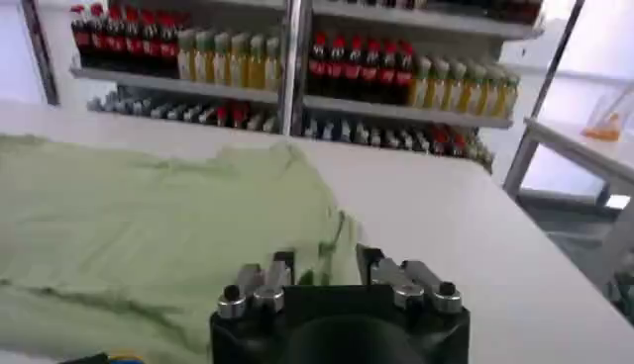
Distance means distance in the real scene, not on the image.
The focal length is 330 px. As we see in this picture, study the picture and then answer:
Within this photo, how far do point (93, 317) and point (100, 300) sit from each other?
15 mm

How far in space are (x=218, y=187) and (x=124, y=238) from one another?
0.498 ft

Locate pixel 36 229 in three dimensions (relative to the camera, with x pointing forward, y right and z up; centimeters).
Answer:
(35.5, -31.2, -4.5)

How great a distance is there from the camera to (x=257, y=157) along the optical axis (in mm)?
584

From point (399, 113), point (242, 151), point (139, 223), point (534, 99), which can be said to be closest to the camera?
point (139, 223)

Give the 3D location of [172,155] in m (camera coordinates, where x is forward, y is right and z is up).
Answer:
(0.575, -0.261, 0.058)

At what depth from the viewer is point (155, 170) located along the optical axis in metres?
0.51

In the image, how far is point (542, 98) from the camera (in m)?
1.25

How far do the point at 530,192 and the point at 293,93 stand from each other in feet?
6.26

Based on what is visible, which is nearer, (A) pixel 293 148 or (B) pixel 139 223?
(B) pixel 139 223

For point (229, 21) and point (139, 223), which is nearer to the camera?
point (139, 223)

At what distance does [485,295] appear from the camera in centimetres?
35.3

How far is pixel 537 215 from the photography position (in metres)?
2.19

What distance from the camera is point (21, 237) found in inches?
13.44

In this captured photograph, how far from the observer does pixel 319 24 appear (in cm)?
149.9

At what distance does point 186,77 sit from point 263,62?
1.096 ft

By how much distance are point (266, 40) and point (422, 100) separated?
0.70 metres

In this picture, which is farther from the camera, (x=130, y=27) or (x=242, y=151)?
(x=130, y=27)

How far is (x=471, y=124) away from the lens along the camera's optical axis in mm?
1409

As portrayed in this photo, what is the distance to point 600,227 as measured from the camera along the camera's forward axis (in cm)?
215.9

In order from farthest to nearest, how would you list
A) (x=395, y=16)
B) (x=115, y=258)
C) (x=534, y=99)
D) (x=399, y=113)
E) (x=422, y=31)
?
1. (x=534, y=99)
2. (x=422, y=31)
3. (x=399, y=113)
4. (x=395, y=16)
5. (x=115, y=258)

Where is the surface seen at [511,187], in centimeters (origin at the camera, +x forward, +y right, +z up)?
(133.5, 78.0, 0.5)

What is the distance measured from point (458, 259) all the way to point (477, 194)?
0.22 metres
